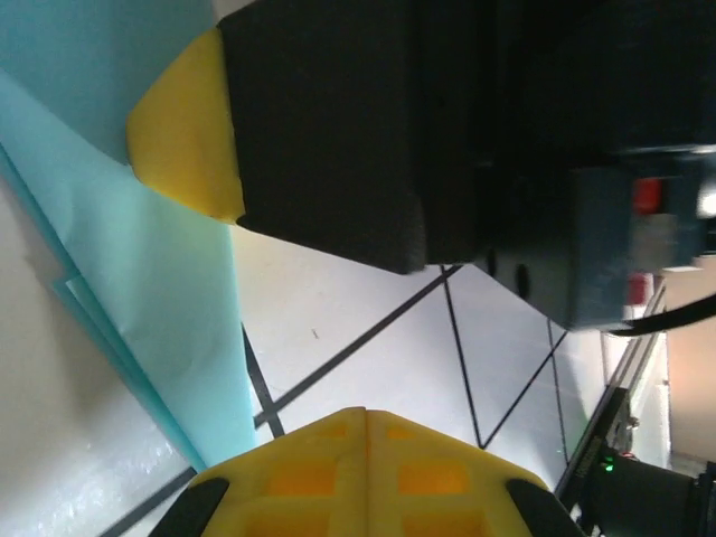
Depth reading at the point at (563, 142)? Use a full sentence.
The point at (563, 142) appears at a camera distance of 6.7 centimetres.

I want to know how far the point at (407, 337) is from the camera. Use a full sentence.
The z-distance from the camera to the point at (407, 337) is 18.1 centimetres.

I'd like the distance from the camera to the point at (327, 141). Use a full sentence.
In camera coordinates, the point at (327, 141) has a depth of 7.8 centimetres.

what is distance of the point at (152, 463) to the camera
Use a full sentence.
The z-distance from the camera to the point at (152, 463) is 10.9 centimetres.

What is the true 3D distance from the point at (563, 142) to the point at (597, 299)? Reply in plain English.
Straight-line distance, the point at (563, 142) to the point at (597, 299): 2.4 centimetres.

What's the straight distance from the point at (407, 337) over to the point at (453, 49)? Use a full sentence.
Taking depth into account, the point at (407, 337) and the point at (453, 49) are 12.2 centimetres apart.

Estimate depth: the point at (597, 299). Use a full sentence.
From the look of it, the point at (597, 299) is 6.5 centimetres from the camera.

